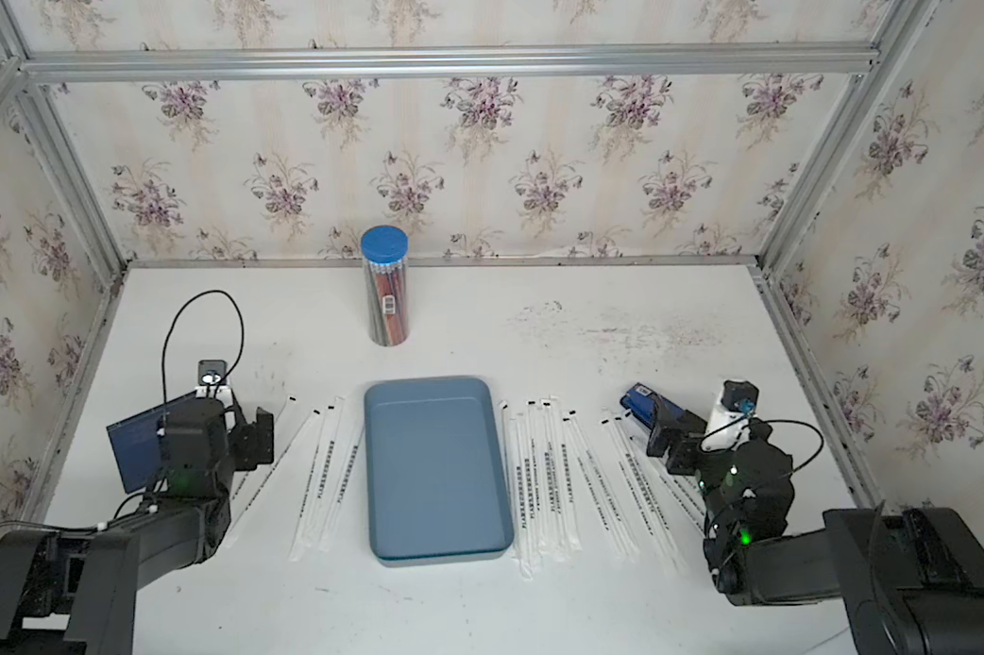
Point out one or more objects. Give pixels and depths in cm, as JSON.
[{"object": "pencil tube with blue lid", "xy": [385, 248], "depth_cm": 97.8}]
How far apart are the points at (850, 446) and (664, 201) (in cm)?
48.6
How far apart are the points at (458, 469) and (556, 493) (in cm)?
13.8
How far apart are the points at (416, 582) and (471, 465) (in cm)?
17.9
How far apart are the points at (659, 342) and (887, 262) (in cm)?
33.6
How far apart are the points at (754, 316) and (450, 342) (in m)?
0.523
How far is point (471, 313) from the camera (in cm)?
115.9
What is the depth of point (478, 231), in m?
1.237
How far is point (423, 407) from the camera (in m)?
1.037
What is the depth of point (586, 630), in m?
0.845
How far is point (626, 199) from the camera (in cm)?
118.9
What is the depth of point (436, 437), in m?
1.004
